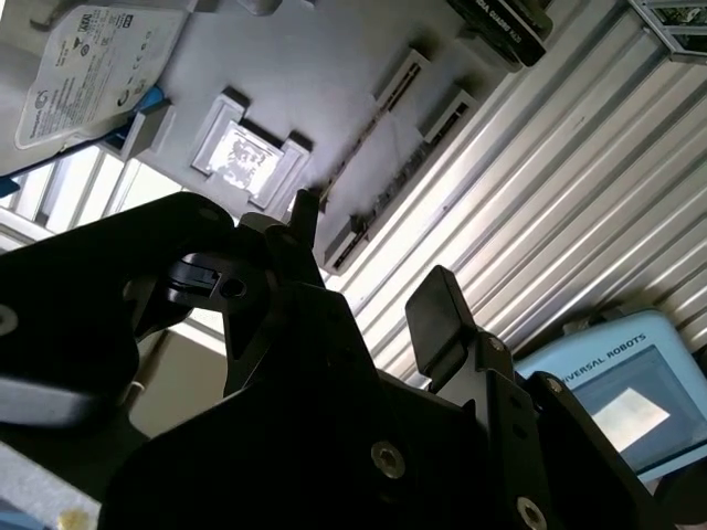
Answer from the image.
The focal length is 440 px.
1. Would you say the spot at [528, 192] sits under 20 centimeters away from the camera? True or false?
false
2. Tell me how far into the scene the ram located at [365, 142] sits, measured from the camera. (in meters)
0.282 meters
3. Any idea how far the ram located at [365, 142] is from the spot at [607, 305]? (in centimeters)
24.1 centimeters
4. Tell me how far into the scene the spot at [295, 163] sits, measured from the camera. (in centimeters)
28.2 centimeters
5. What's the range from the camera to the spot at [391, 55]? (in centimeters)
25.7 centimeters
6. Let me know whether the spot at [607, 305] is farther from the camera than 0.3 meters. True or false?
true
